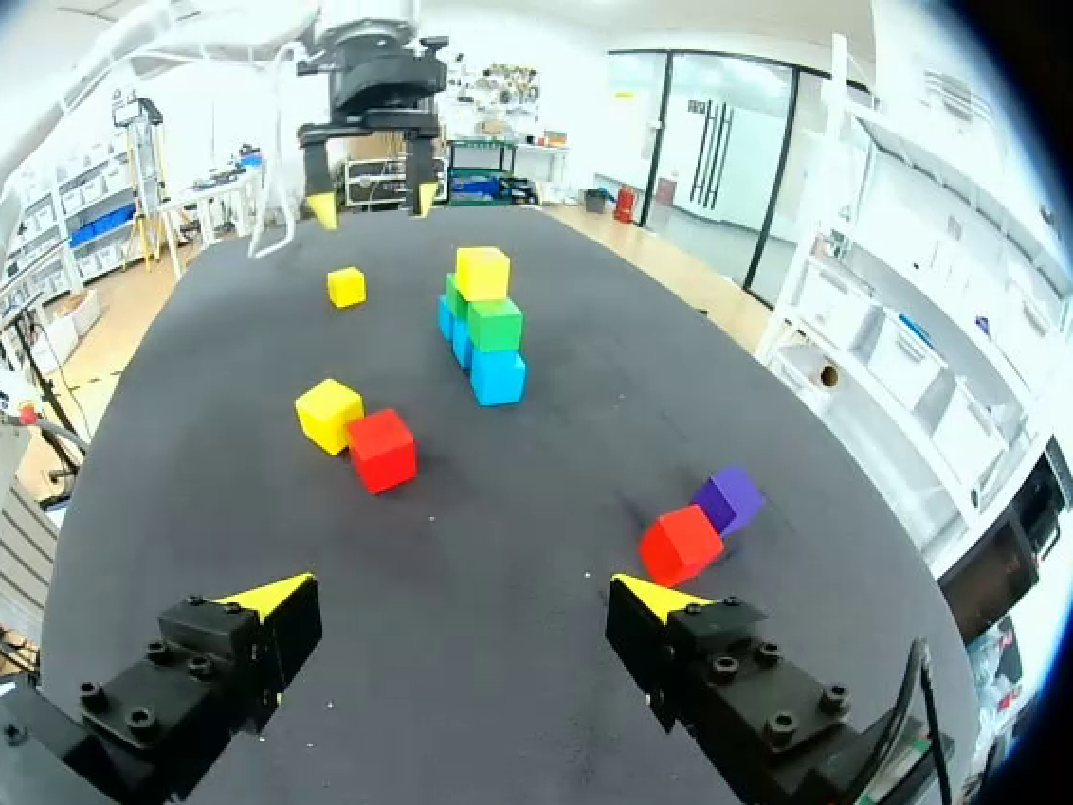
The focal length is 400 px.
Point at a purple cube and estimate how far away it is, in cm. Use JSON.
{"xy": [728, 497], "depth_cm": 19.6}
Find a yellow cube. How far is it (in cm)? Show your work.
Pixel: (328, 406)
Opposite edges: (311, 440), (344, 384)
Apparent span = sqrt((344 - 311)**2 + (440 - 384)**2) = 65 px
Real span ~ 3.9 cm
Depth = focal length * real span / apparent span = 400 * 3.9 / 65 = 24.0 cm
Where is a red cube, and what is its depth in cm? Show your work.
Pixel: (380, 440)
Opposite edges: (368, 417), (397, 483)
Apparent span = sqrt((397 - 368)**2 + (483 - 417)**2) = 72 px
Real span ~ 4.0 cm
Depth = focal length * real span / apparent span = 400 * 4.0 / 72 = 22.2 cm
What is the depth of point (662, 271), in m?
2.628
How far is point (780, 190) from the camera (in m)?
1.983
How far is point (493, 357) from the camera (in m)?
0.261
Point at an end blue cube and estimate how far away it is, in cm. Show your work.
Pixel: (497, 374)
Opposite edges: (470, 380), (523, 377)
Apparent span = sqrt((523 - 470)**2 + (380 - 377)**2) = 53 px
Real span ~ 3.6 cm
Depth = focal length * real span / apparent span = 400 * 3.6 / 53 = 27.2 cm
